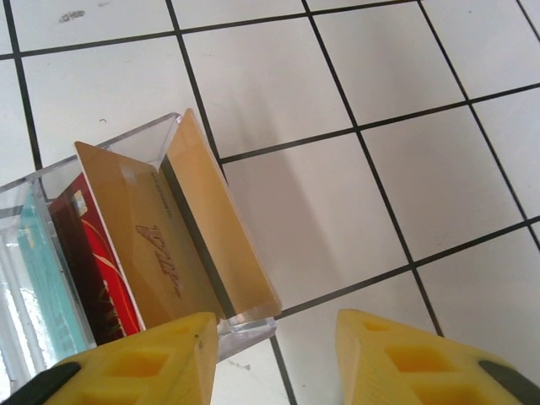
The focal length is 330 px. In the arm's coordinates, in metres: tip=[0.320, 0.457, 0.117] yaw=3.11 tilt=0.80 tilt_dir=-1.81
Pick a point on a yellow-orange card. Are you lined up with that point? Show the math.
Yellow-orange card: pixel (181, 228)
Spot straight below the gripper: (258, 325)
Error right in the picture ≈ -0.031 m
Error up in the picture ≈ 0.042 m
Picture right, in the arm's axes = (cos(yaw), sin(yaw)) = (cos(3.11), sin(3.11)) = (-1.000, 0.032)
Picture up, in the arm's axes = (-sin(yaw), cos(yaw)) = (-0.032, -1.000)
Move = error right · picture right + error up · picture up = -0.031 · (-1.000, 0.032) + 0.042 · (-0.032, -1.000) = (0.030, -0.043) m
New position = tip + move = (0.320, 0.457) + (0.030, -0.043) = (0.350, 0.414) m
Distance to move = √(0.030² + (-0.043)²) = 0.052 m
Lined up (within 0.02 m)? 0.052 ≥ 0.02, so no
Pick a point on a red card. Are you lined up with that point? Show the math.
Red card: pixel (93, 270)
Spot straight below the gripper: (258, 325)
Error right in the picture ≈ -0.067 m
Error up in the picture ≈ 0.023 m
Picture right, in the arm's axes = (cos(yaw), sin(yaw)) = (cos(3.11), sin(3.11)) = (-1.000, 0.032)
Picture up, in the arm's axes = (-sin(yaw), cos(yaw)) = (-0.032, -1.000)
Move = error right · picture right + error up · picture up = -0.067 · (-1.000, 0.032) + 0.023 · (-0.032, -1.000) = (0.066, -0.025) m
New position = tip + move = (0.320, 0.457) + (0.066, -0.025) = (0.386, 0.432) m
Distance to move = √(0.066² + (-0.025)²) = 0.071 m
Lined up (within 0.02 m)? 0.071 ≥ 0.02, so no
